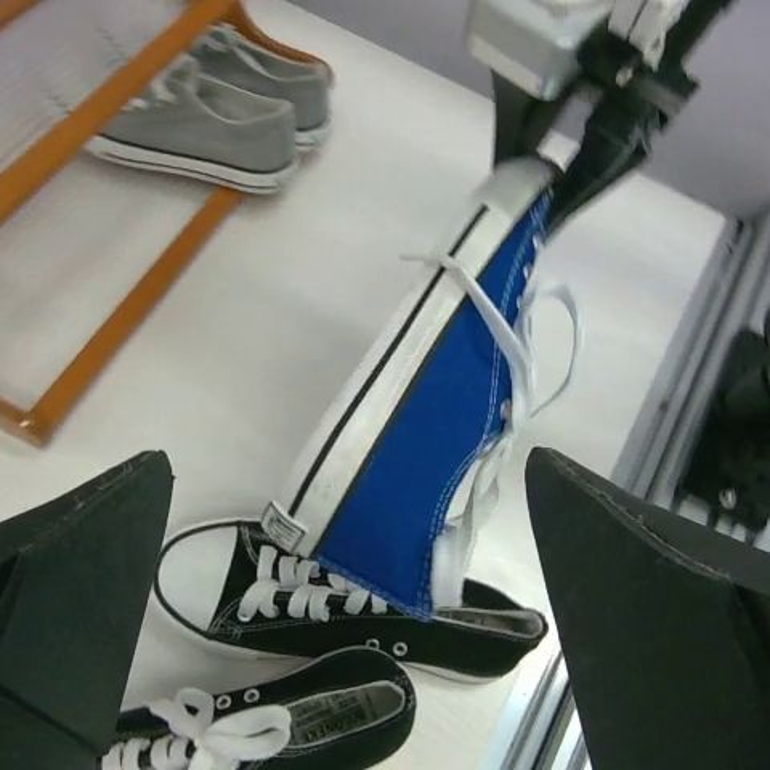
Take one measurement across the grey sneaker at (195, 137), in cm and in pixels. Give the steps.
True size ≈ 8.5 cm
Edges: (187, 175), (208, 78)
Apparent size = √((208 - 187)² + (175 - 78)²) = 99 px
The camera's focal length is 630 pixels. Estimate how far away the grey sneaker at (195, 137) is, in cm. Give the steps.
Depth = focal length · true size / apparent size = 630 · 8.5 / 99 = 54.1 cm
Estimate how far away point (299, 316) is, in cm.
54.8
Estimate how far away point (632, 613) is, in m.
0.09
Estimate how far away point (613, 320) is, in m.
0.58
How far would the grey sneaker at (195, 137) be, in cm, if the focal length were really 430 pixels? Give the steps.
Depth = focal length · true size / apparent size = 430 · 8.5 / 99 = 36.9 cm
